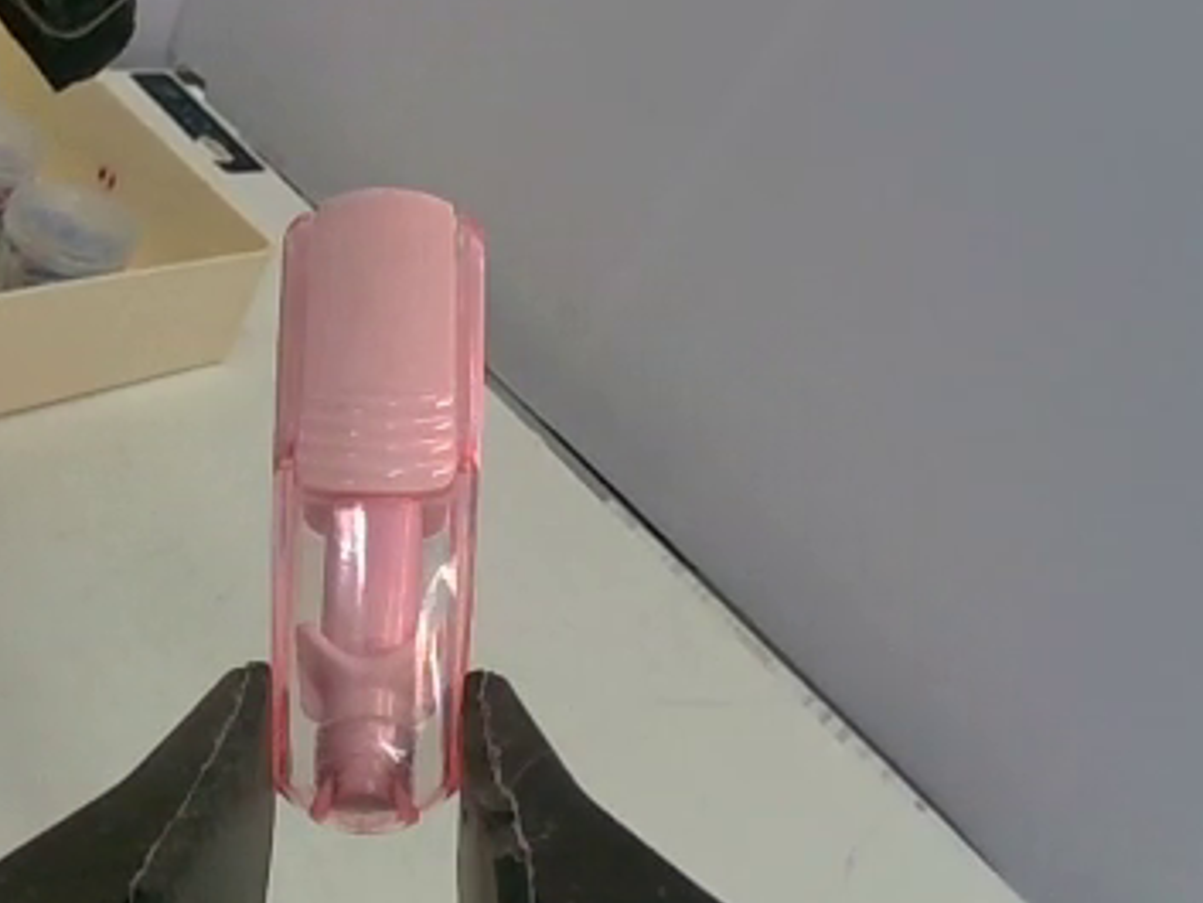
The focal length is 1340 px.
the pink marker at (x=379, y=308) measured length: 7 cm
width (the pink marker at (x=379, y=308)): 2 cm
